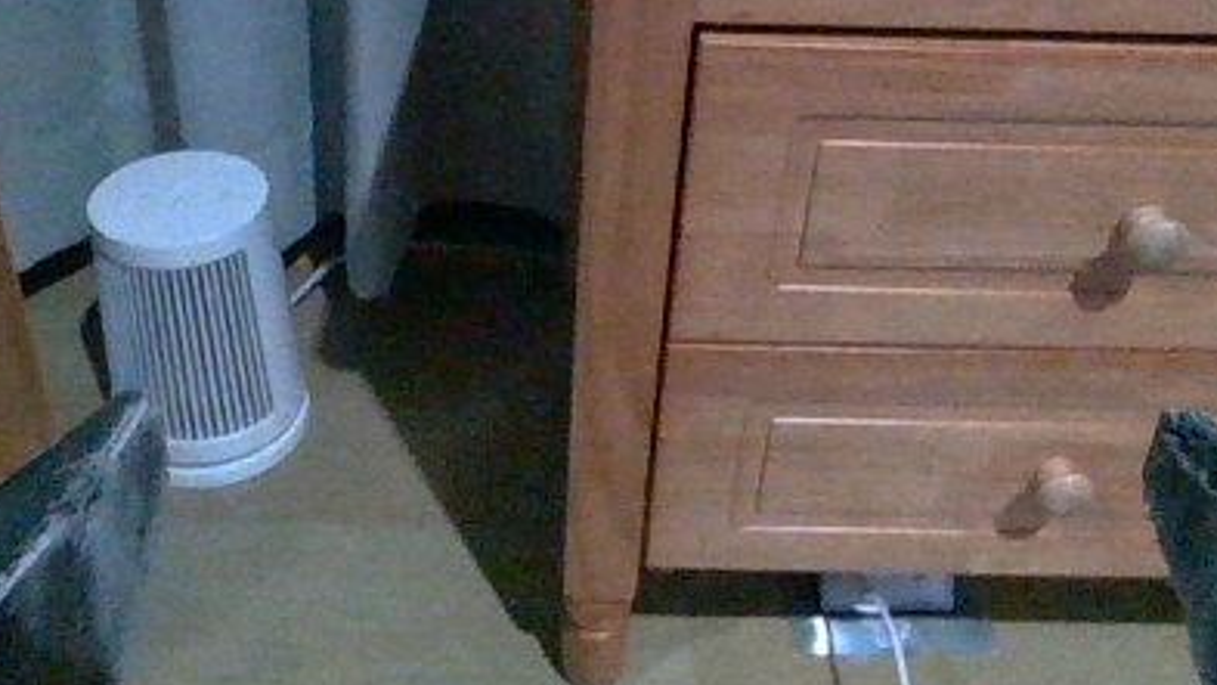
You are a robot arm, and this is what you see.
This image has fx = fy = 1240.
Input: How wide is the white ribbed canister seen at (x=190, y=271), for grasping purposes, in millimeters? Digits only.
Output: 114
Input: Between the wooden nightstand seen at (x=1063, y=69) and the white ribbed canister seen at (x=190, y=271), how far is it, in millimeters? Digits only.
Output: 502
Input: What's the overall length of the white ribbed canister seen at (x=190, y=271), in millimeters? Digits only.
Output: 218
